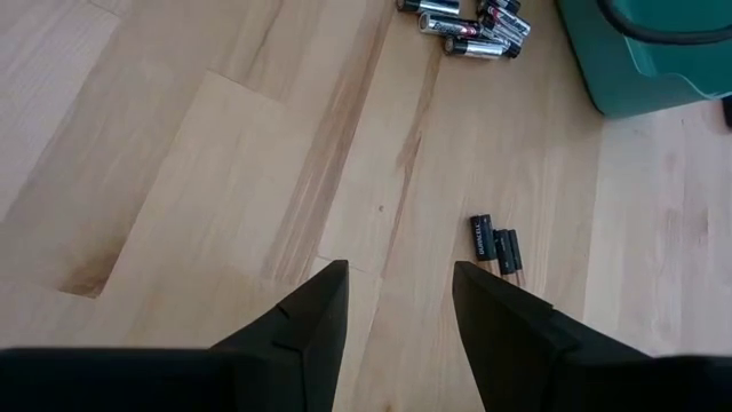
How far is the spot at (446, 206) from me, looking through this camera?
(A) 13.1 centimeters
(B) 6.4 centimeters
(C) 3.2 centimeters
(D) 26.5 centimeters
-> D
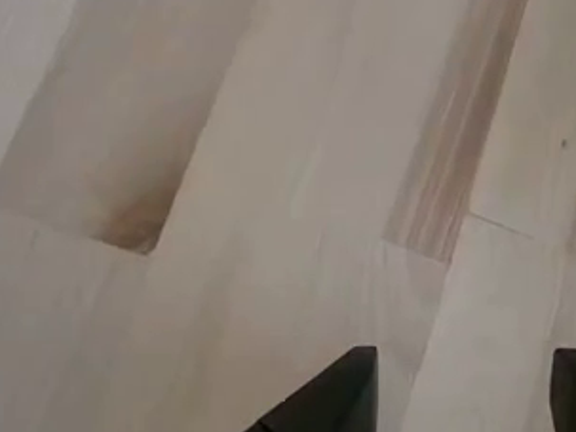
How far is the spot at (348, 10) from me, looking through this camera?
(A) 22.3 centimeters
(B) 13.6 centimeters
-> A
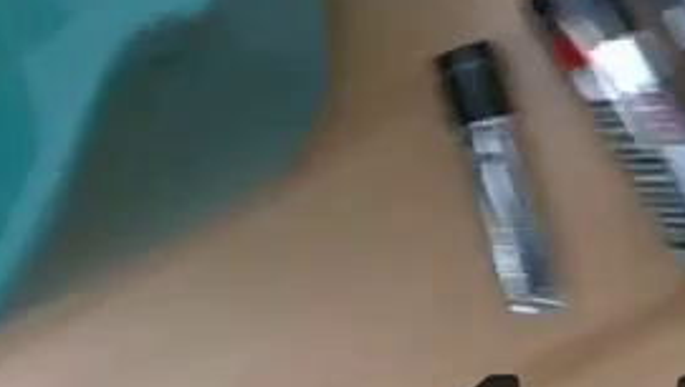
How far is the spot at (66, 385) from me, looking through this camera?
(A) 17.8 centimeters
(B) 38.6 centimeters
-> A
